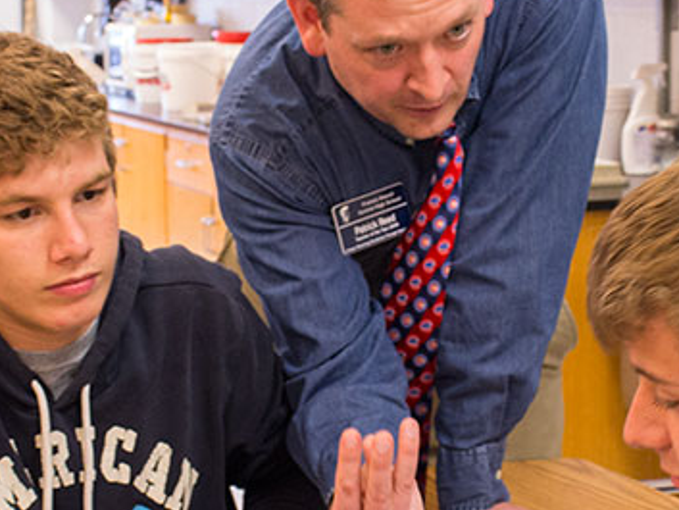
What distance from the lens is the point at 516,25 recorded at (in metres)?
1.87

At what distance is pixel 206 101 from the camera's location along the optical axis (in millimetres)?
6095

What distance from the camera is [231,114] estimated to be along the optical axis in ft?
6.13

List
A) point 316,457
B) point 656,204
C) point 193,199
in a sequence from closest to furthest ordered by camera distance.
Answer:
point 656,204, point 316,457, point 193,199

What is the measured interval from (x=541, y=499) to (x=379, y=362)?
276 mm

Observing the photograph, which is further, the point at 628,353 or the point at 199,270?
the point at 199,270

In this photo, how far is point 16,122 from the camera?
1595 mm

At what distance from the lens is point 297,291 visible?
178cm

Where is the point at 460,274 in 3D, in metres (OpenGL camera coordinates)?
(0.13, -0.02, -1.83)

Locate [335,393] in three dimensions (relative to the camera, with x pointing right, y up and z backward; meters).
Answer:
(0.00, -0.14, -1.70)

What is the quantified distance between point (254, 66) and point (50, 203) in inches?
14.5

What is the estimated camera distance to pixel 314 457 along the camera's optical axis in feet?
5.47

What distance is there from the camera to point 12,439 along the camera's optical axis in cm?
164

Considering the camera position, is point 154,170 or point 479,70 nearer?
point 479,70

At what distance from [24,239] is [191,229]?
4.34 metres

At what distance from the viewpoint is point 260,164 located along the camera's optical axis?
1828 millimetres

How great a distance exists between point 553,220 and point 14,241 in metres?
0.60

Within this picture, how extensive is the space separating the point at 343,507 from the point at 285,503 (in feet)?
0.94

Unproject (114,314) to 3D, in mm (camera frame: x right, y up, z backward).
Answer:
(-227, -60, -1676)

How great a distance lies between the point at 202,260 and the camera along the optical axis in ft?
5.94

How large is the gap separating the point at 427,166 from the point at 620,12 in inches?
103

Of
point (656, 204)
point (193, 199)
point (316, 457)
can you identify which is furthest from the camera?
point (193, 199)

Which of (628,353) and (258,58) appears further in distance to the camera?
(258,58)
